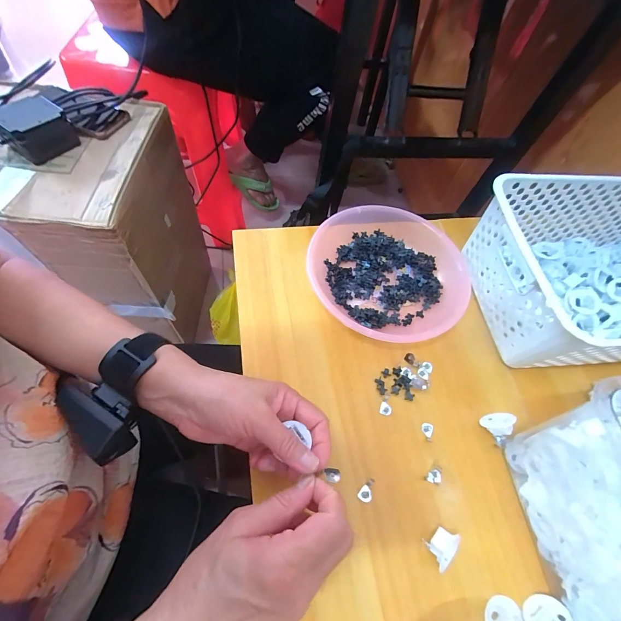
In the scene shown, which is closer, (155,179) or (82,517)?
(82,517)

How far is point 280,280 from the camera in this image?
40.8 cm

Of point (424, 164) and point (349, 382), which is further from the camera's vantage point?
point (424, 164)

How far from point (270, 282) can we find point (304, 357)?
10.5 cm

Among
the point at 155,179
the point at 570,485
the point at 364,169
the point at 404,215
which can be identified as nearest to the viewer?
the point at 570,485

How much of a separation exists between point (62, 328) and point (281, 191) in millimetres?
978

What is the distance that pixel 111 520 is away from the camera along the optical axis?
11.86 inches

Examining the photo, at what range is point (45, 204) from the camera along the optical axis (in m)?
0.45

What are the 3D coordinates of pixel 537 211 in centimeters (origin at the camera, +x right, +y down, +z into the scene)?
(28.7, -12.5, 41.4)

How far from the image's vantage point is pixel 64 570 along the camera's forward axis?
25.8cm

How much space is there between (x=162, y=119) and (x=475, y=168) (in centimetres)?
97.9

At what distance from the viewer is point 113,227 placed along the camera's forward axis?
0.45m

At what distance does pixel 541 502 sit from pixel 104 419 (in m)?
0.37

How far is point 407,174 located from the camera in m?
1.25

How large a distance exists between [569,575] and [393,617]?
0.15 metres

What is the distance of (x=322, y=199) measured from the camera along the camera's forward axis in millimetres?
626

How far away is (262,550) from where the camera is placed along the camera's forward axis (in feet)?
0.66

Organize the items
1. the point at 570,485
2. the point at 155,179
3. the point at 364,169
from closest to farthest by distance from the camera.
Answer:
1. the point at 570,485
2. the point at 155,179
3. the point at 364,169

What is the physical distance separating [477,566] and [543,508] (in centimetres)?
7.7

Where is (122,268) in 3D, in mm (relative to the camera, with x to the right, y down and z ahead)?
(-303, -67, 527)

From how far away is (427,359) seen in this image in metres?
0.37

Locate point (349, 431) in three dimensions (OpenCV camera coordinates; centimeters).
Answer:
(3.9, 12.2, 33.0)

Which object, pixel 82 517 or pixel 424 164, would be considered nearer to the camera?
pixel 82 517
